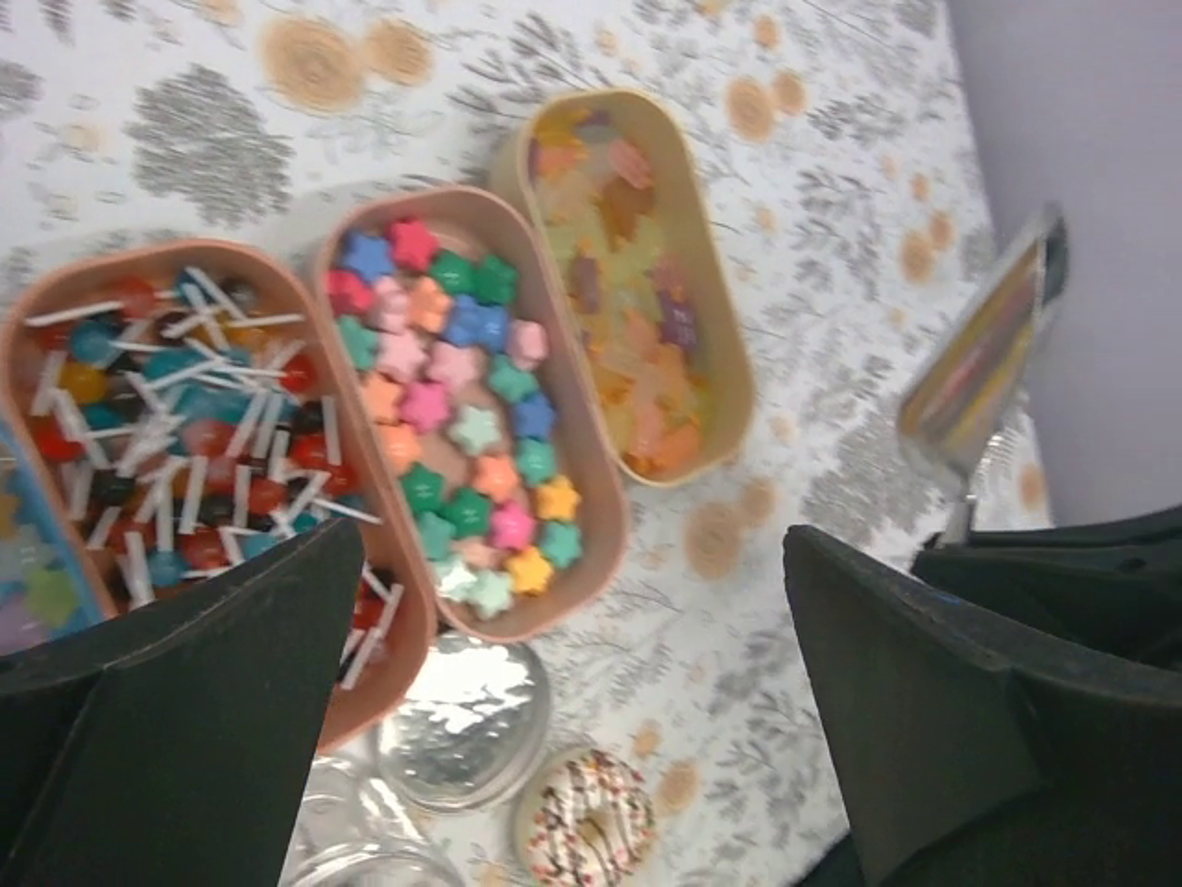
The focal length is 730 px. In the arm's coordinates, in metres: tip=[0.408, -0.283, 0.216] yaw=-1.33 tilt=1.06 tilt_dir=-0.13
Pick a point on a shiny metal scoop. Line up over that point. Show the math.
Shiny metal scoop: pixel (953, 407)
Spot straight below the gripper: (334, 517)
Gap right in the image ≈ 0.174 m
Gap up in the image ≈ 0.043 m
Image right, in the arm's axes = (cos(yaw), sin(yaw)) = (cos(-1.33), sin(-1.33)) = (0.238, -0.971)
Image up, in the arm's axes = (-sin(yaw), cos(yaw)) = (0.971, 0.238)
Move = gap right × image right + gap up × image up = 0.174 × (0.238, -0.971) + 0.043 × (0.971, 0.238) = (0.083, -0.159) m
Target = tip + move = (0.408, -0.283) + (0.083, -0.159) = (0.491, -0.442) m
Length of the move = √(0.083² + (-0.159)²) = 0.179 m
Lined up to begin with (within 0.02 m)? 0.179 ≥ 0.02, so no
